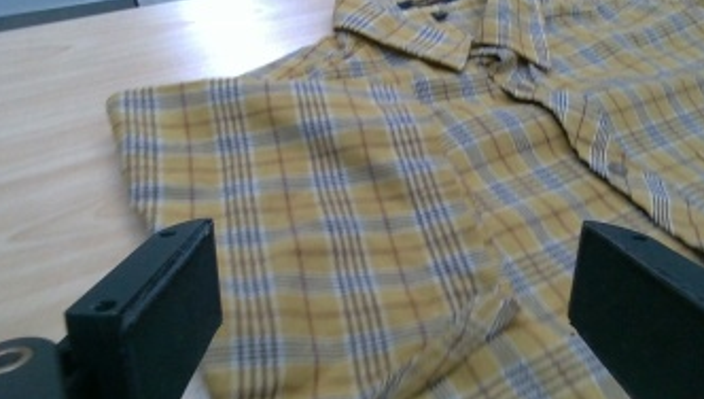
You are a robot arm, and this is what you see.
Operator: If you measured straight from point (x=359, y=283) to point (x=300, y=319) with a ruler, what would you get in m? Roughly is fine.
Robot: 0.03 metres.
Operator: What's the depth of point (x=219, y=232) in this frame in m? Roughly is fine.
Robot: 0.22 metres.
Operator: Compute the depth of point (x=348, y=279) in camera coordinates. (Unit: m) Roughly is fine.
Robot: 0.21 metres.
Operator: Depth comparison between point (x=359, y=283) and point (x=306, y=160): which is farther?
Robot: Point (x=306, y=160).
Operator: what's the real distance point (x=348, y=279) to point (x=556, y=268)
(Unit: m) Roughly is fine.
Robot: 0.10 metres.
